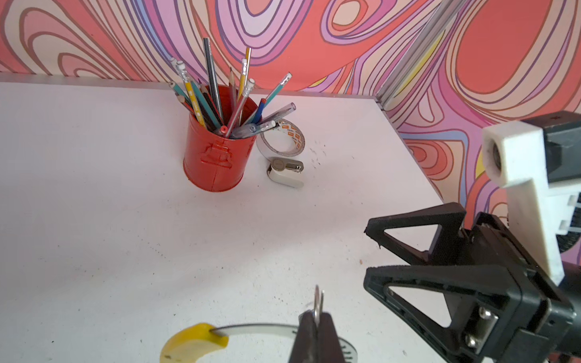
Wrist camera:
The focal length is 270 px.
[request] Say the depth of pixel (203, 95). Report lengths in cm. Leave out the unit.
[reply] 33.3
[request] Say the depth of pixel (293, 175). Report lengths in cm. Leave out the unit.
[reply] 46.6
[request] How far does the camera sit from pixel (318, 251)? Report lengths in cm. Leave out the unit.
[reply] 43.0
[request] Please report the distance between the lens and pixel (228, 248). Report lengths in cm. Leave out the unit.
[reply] 38.3
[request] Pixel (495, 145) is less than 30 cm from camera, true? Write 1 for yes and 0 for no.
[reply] 1
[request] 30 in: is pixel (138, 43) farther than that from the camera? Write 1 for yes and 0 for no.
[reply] 0
